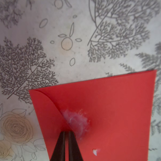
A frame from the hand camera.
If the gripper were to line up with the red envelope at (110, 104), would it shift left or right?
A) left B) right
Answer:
B)
